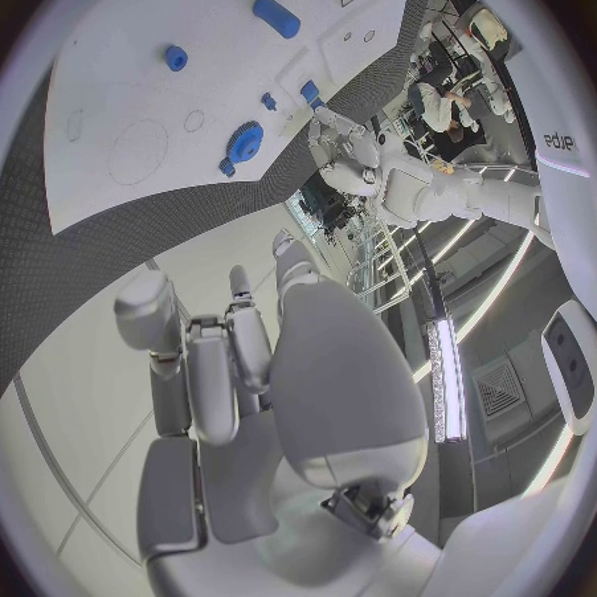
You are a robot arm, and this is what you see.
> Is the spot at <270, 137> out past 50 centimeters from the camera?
No
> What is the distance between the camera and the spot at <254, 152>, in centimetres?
24.8 centimeters
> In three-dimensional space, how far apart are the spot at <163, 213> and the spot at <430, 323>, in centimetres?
85.8 centimeters
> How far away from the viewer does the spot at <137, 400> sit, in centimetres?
72.6 centimeters
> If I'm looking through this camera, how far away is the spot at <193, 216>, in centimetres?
30.8 centimeters
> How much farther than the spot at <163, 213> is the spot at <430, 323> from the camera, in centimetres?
38.9 centimeters
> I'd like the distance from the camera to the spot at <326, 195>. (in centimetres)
193.7 centimeters
